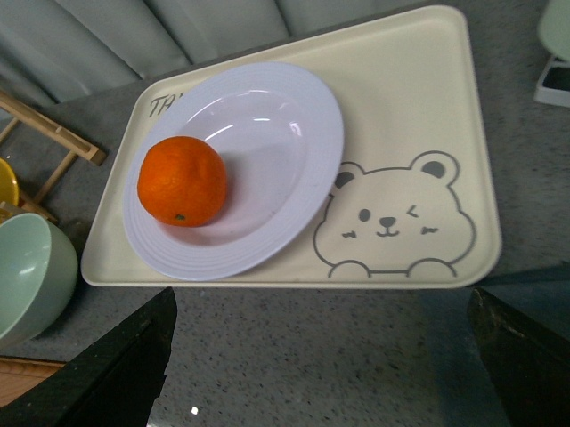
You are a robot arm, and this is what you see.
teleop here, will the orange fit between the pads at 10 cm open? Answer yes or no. yes
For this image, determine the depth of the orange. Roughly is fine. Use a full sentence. The distance from the camera to the orange is 28 cm.
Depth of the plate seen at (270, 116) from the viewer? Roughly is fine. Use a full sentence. The camera sees the plate seen at (270, 116) at a depth of 36 cm.
